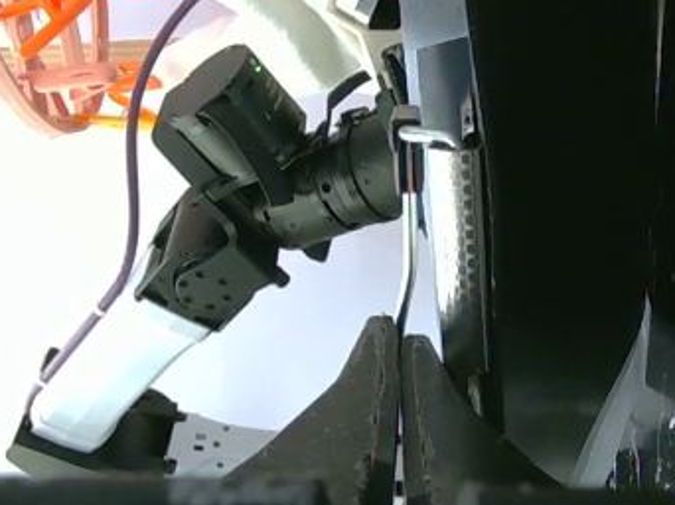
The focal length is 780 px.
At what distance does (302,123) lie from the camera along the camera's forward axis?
42.6 cm

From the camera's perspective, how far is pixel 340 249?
3.074ft

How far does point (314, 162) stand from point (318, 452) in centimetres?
34.6

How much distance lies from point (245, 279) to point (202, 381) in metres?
0.580

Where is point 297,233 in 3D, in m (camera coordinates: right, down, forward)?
(-0.022, -0.011, 0.450)

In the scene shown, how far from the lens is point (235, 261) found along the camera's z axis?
449 mm

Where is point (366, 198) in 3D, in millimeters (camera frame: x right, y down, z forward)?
(16, -29, 417)

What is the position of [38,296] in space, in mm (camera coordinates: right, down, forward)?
(-369, 55, 996)

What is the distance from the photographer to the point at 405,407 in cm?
10.4

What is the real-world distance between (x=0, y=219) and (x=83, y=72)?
0.417 metres

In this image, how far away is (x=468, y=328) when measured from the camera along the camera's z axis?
13.6cm

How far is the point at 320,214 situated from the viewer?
1.421ft

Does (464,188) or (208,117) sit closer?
(464,188)

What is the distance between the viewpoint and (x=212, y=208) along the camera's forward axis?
0.448 m

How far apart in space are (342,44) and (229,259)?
5.85 inches

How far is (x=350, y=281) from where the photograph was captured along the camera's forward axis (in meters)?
0.950

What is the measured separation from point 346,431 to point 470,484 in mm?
21

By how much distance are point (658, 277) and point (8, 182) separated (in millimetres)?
796

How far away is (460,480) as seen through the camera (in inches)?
2.99
